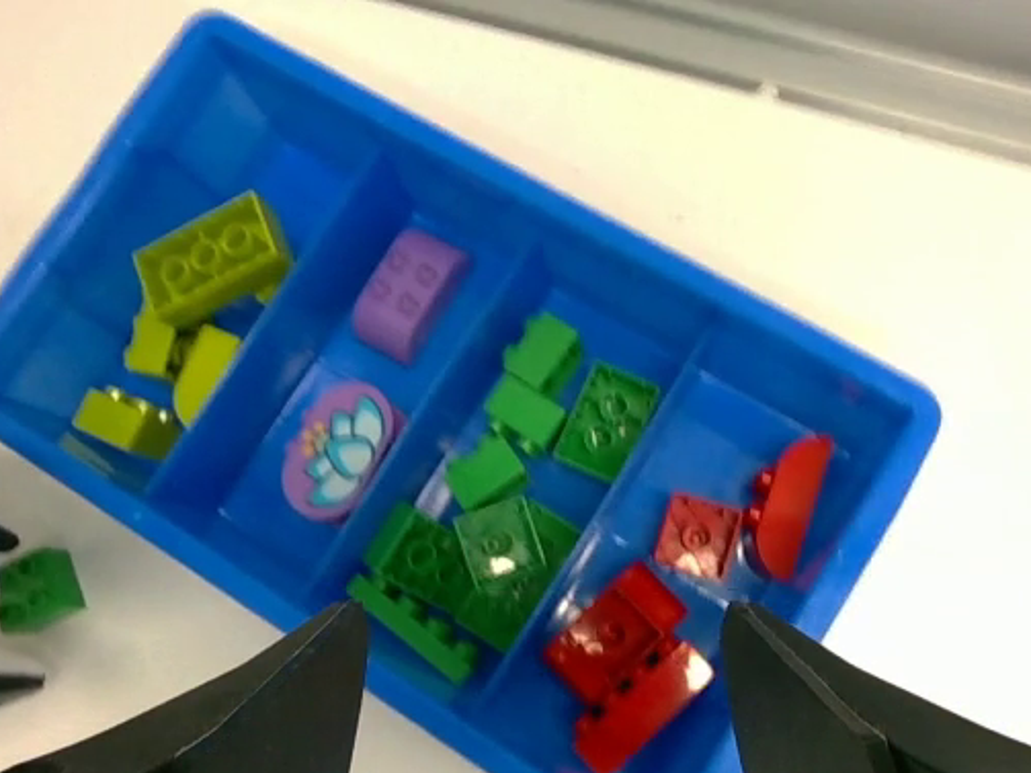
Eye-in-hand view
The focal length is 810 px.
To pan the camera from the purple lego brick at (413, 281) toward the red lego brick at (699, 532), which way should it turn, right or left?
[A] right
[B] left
A
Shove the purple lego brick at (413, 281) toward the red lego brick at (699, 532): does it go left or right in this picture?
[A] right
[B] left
A
